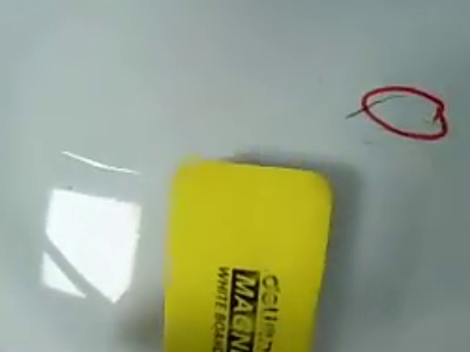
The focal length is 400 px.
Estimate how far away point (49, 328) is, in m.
0.14
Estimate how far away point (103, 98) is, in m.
0.14
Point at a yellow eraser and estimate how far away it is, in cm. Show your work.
Position in the image: (249, 225)
Edge pixels: (166, 310), (313, 325)
Span in pixels = sqrt((313 - 166)^2 + (325 - 310)^2) = 148 px
Actual span: about 4.6 cm
Depth = focal length * actual span / span in pixels = 400 * 4.6 / 148 = 12.4 cm
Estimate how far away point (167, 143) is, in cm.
14.3
